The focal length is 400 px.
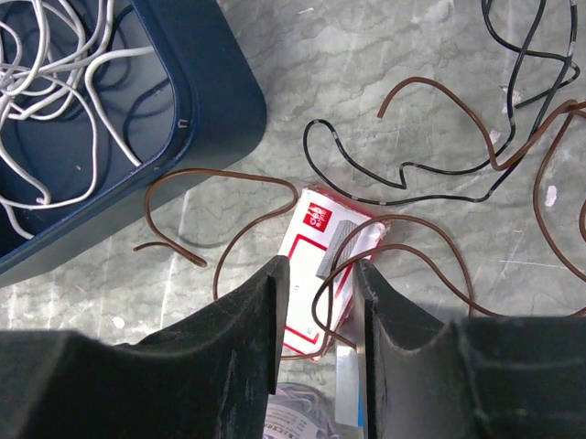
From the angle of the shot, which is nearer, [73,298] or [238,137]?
[238,137]

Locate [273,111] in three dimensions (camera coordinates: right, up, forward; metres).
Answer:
(-0.008, 0.048, 0.178)

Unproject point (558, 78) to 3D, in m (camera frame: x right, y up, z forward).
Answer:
(0.098, 0.052, 0.135)

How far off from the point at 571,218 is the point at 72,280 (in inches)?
10.04

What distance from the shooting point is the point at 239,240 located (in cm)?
19.6

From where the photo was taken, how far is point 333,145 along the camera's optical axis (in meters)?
0.171

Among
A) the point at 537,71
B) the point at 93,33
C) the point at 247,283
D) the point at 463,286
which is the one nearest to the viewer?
the point at 247,283

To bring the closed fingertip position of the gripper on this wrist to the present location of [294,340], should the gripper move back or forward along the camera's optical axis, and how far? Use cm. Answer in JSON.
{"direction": "forward", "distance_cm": 2.8}

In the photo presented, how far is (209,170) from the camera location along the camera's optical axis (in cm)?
17.3

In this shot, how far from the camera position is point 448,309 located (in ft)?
0.544

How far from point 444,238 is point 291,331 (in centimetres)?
7.8

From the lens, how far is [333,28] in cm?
16.2

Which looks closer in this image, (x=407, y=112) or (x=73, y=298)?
(x=407, y=112)

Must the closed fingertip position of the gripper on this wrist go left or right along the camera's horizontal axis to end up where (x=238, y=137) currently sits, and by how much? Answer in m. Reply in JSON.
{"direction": "left", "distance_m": 0.032}

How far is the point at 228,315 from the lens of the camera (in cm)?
9.1

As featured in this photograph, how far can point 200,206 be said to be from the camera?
0.200 m

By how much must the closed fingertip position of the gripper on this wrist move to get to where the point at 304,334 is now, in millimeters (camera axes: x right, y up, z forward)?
(-5, -32, 26)

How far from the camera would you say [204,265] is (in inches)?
7.97

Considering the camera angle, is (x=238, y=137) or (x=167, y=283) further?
(x=167, y=283)

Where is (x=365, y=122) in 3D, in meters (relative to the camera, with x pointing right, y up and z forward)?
(0.031, 0.041, 0.164)

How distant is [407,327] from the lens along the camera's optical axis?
0.078 metres

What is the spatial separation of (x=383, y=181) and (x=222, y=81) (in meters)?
0.074

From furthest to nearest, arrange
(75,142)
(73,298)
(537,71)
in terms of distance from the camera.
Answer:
(73,298), (75,142), (537,71)

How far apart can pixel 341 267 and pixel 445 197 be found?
51mm

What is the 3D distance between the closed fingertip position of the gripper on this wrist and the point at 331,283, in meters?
0.019

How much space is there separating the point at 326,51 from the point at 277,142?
0.044 meters

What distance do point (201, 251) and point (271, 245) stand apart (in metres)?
0.038
